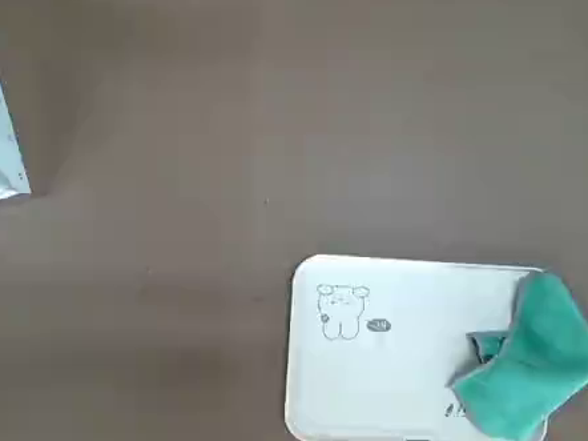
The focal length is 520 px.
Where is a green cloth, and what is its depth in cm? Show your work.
Position in the image: (534, 360)
Edge pixels: (465, 413), (579, 310)
Size in the image = sqrt((579 - 465)**2 + (413 - 310)**2) = 154 px
Physical size ~ 17.1 cm
Distance from the camera = focal length * physical size / size in the image = 520 * 17.1 / 154 = 57.7 cm
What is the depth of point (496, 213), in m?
0.592
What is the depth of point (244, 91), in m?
0.584
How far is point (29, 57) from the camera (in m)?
0.580
